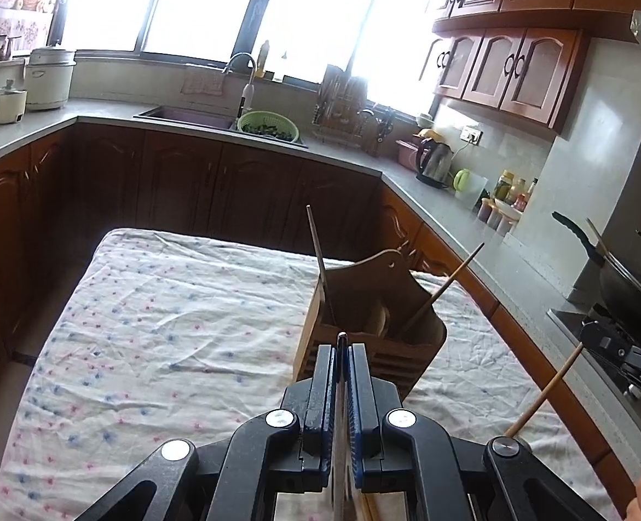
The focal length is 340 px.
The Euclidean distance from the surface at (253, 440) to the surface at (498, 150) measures 176.9 centimeters.
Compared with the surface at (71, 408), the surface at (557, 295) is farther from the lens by 55.8 centimeters.
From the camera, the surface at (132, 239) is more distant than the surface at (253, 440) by 48.3 centimeters.
